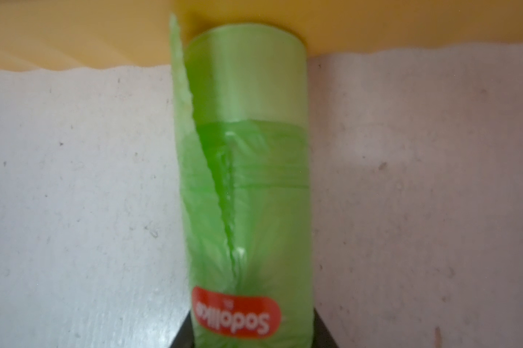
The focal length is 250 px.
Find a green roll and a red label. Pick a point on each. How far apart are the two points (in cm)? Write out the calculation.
Green roll: pixel (238, 71), depth ≈ 7.0 cm
Red label: pixel (233, 316), depth ≈ 6.6 cm
Gap in the image plane ≈ 6.3 cm
Depth gap = 7.0 - 6.6 = 0.4 cm
Total distance = √(gap in the image plane² + depth gap²) = √(6.3² + 0.4²) = 6.3 cm
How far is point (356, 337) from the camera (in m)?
0.096
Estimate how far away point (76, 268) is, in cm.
12.1
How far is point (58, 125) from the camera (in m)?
0.128
